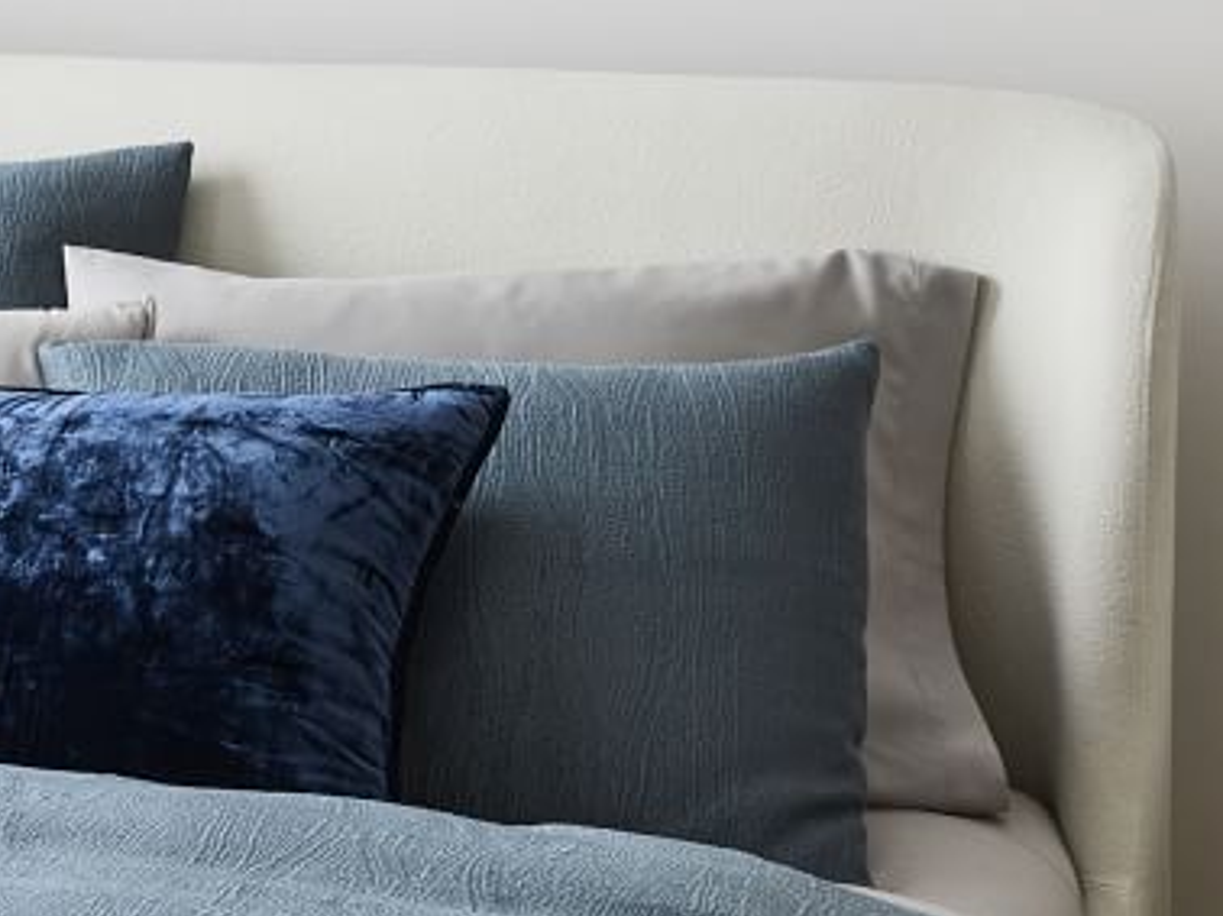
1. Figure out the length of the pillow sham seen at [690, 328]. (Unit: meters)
Measured end to end, the pillow sham seen at [690, 328] is approximately 0.74 m.
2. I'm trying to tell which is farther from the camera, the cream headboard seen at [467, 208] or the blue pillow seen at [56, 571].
Of the two, the cream headboard seen at [467, 208] and the blue pillow seen at [56, 571], the farther is the cream headboard.
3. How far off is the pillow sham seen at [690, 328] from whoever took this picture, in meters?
The pillow sham seen at [690, 328] lies at roughly 4.25 m from the camera.
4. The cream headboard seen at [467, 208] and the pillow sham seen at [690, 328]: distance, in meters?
The direct distance between the cream headboard seen at [467, 208] and the pillow sham seen at [690, 328] works out to 0.31 m.
